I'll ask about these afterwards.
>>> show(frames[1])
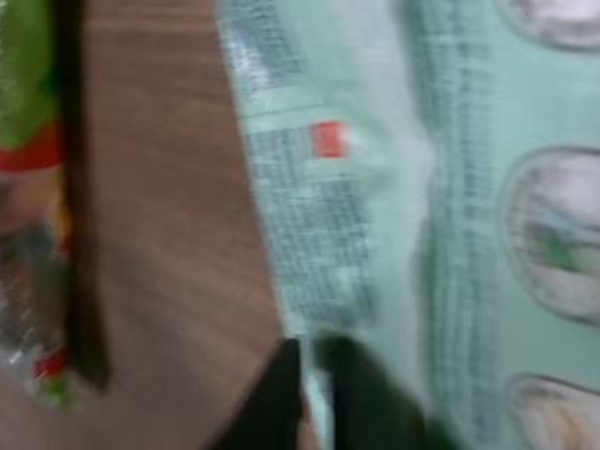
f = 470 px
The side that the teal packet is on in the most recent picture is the right.
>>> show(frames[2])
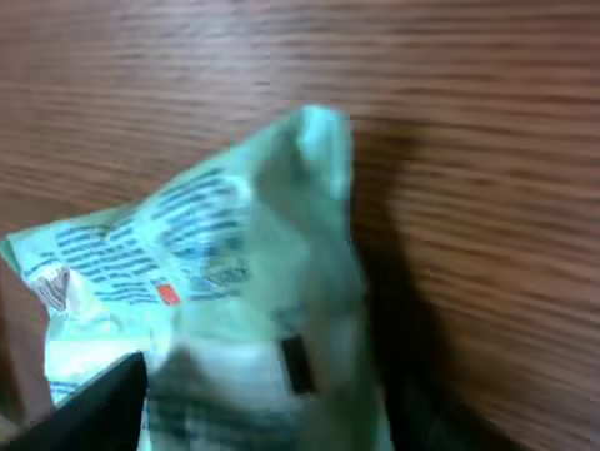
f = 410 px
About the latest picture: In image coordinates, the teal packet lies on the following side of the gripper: left.
